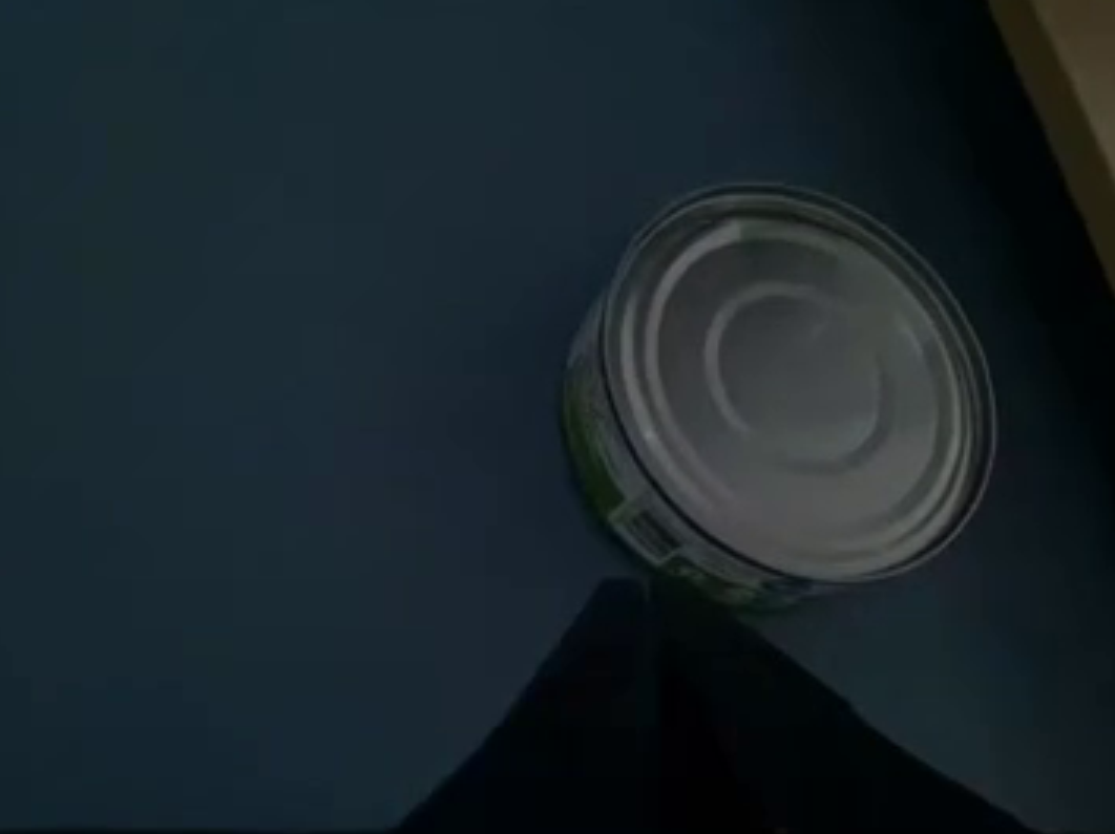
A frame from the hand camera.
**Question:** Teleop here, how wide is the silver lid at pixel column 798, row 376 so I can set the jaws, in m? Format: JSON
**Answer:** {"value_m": 0.083}

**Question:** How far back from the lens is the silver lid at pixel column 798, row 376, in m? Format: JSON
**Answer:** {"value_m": 0.203}

